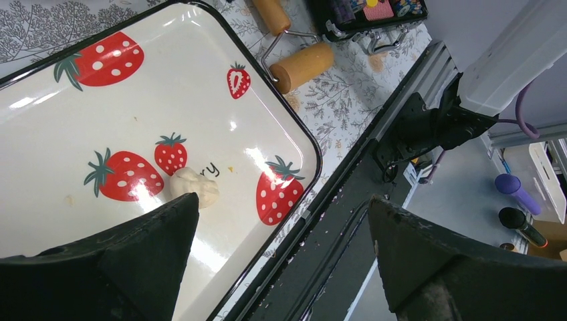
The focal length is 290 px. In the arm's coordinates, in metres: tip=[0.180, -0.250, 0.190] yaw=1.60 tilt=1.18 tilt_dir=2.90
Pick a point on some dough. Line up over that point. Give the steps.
Dough: at (188, 182)
Going straight down, the gripper lands at: (187, 213)
Offset right in the picture ~ -0.010 m
Offset up in the picture ~ 0.027 m
Picture right, in the arm's axes = (cos(yaw), sin(yaw)) = (cos(1.60), sin(1.60)) = (-0.029, 1.000)
Picture up, in the arm's axes = (-sin(yaw), cos(yaw)) = (-1.000, -0.029)
Move = offset right * picture right + offset up * picture up = -0.010 * (-0.029, 1.000) + 0.027 * (-1.000, -0.029) = (-0.027, -0.011) m
New position = tip + move = (0.180, -0.250) + (-0.027, -0.011) = (0.153, -0.261) m
Distance to move = sqrt((-0.027)**2 + (-0.011)**2) = 0.029 m
Lined up to begin with (within 0.02 m)? 0.029 >= 0.02, so no
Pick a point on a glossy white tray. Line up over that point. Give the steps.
Glossy white tray: at (138, 86)
Going straight down, the gripper lands at: (187, 213)
Offset right in the picture ~ -0.059 m
Offset up in the picture ~ 0.123 m
Picture right, in the arm's axes = (cos(yaw), sin(yaw)) = (cos(1.60), sin(1.60)) = (-0.029, 1.000)
Picture up, in the arm's axes = (-sin(yaw), cos(yaw)) = (-1.000, -0.029)
Move = offset right * picture right + offset up * picture up = -0.059 * (-0.029, 1.000) + 0.123 * (-1.000, -0.029) = (-0.121, -0.063) m
New position = tip + move = (0.180, -0.250) + (-0.121, -0.063) = (0.059, -0.313) m
Distance to move = sqrt((-0.121)**2 + (-0.063)**2) = 0.136 m
Lined up to begin with (within 0.02 m)? 0.136 >= 0.02, so no
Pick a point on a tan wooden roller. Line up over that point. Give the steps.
Tan wooden roller: at (300, 67)
Going straight down, the gripper lands at: (187, 213)
Offset right in the picture ~ 0.114 m
Offset up in the picture ~ 0.185 m
Picture right, in the arm's axes = (cos(yaw), sin(yaw)) = (cos(1.60), sin(1.60)) = (-0.029, 1.000)
Picture up, in the arm's axes = (-sin(yaw), cos(yaw)) = (-1.000, -0.029)
Move = offset right * picture right + offset up * picture up = 0.114 * (-0.029, 1.000) + 0.185 * (-1.000, -0.029) = (-0.188, 0.109) m
New position = tip + move = (0.180, -0.250) + (-0.188, 0.109) = (-0.008, -0.141) m
Distance to move = sqrt((-0.188)**2 + 0.109**2) = 0.217 m
Lined up to begin with (within 0.02 m)? 0.217 >= 0.02, so no
